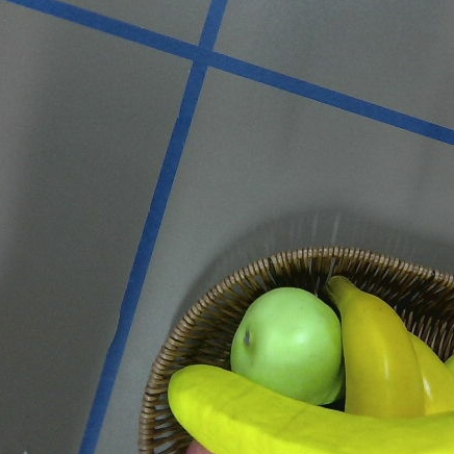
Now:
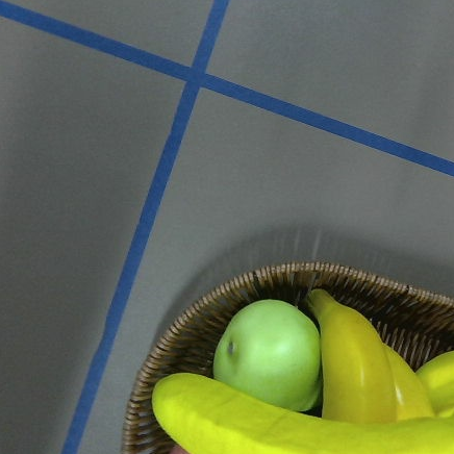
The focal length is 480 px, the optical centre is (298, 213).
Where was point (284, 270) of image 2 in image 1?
[301, 256]
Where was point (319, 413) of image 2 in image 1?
[341, 407]
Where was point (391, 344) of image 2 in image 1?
[417, 333]
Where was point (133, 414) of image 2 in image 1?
[149, 408]
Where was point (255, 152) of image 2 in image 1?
[268, 133]
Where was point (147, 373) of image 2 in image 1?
[161, 365]
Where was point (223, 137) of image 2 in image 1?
[234, 119]
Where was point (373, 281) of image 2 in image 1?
[396, 266]
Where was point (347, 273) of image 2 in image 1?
[368, 258]
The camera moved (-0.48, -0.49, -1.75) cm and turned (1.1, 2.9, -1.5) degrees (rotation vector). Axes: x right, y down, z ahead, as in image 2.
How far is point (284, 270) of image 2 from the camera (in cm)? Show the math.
Match in image 1: (301, 256)
Lens distortion: small
With the camera's turn undone = (301, 256) rotated by (-1.1, -2.9, 1.5) degrees = (275, 265)
Shift in x = 275 - 284 = -9 px, too small to triangulate
Depth: about 31.1 cm
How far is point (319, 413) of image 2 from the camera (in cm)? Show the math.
Match in image 1: (341, 407)
Lens distortion: small
With the camera's turn undone = (341, 407) rotated by (-1.1, -2.9, 1.5) degrees = (312, 418)
Shift in x = 312 - 319 = -7 px, too small to triangulate
Depth: about 29.4 cm
